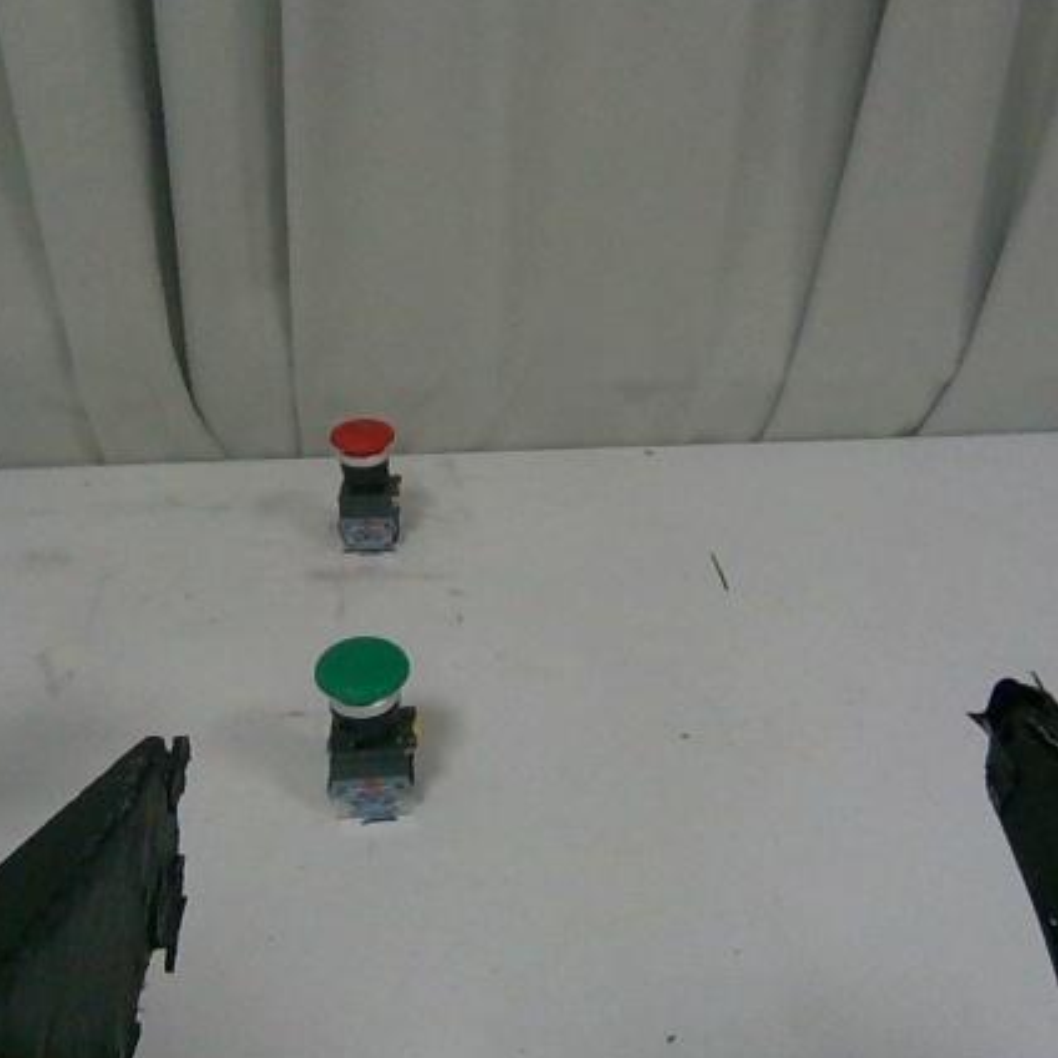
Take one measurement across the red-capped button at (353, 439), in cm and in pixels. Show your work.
Physical size: about 3.6 cm
Opposite edges: (330, 439), (393, 439)
Apparent size = 393 - 330 = 63 px
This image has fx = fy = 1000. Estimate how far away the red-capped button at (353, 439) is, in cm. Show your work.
Depth = focal length * physical size / apparent size = 1000 * 3.6 / 63 = 57.1 cm
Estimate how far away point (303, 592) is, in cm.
57.8
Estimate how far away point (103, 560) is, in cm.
61.0
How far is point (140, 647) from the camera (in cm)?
53.9
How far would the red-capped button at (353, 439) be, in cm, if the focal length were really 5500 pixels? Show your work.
Depth = focal length * physical size / apparent size = 5500 * 3.6 / 63 = 314.3 cm
